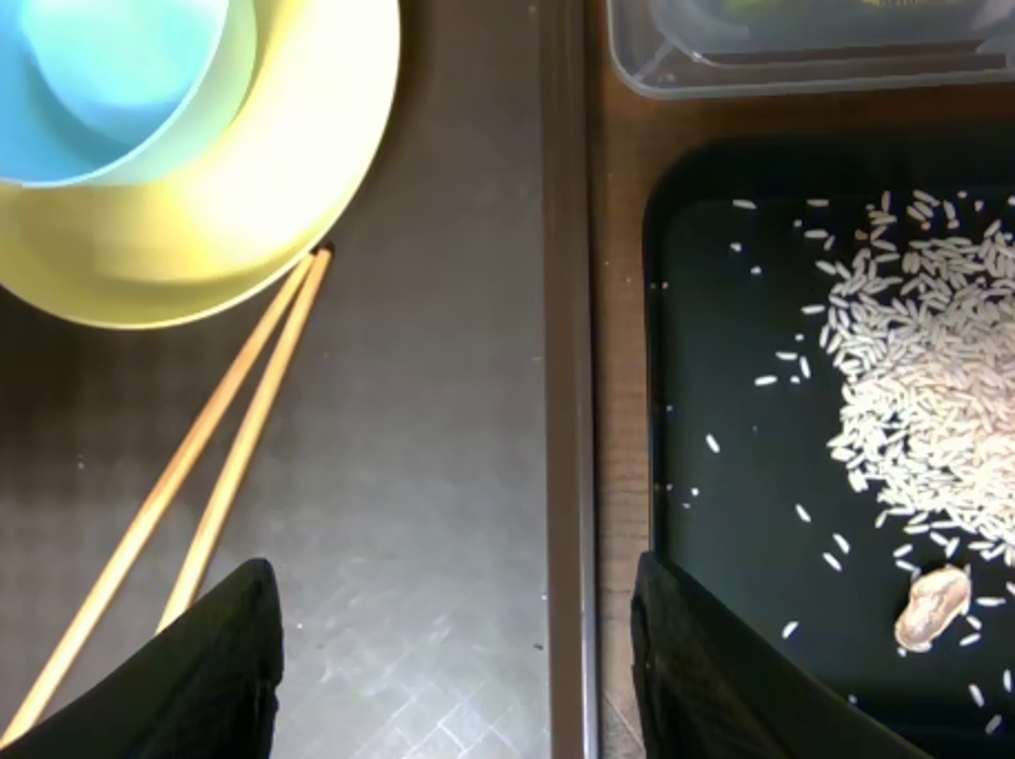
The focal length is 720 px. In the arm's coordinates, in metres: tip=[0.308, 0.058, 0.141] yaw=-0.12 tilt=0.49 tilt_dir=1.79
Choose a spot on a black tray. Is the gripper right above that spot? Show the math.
Black tray: at (740, 513)
Going straight down, the gripper lands at: (521, 476)
Gap right in the image ≈ 0.070 m
Gap up in the image ≈ -0.011 m
Image right, in the arm's axes = (cos(yaw), sin(yaw)) = (cos(-0.12), sin(-0.12)) = (0.993, -0.120)
Image up, in the arm's axes = (-sin(yaw), cos(yaw)) = (0.120, 0.993)
Move = gap right × image right + gap up × image up = 0.070 × (0.993, -0.120) + (-0.011) × (0.120, 0.993) = (0.068, -0.019) m
Goal = tip + move = (0.308, 0.058) + (0.068, -0.019) = (0.376, 0.039) m
Distance to move = √(0.068² + (-0.019)²) = 0.071 m
Lined up (within 0.02 m)? 0.071 ≥ 0.02, so no
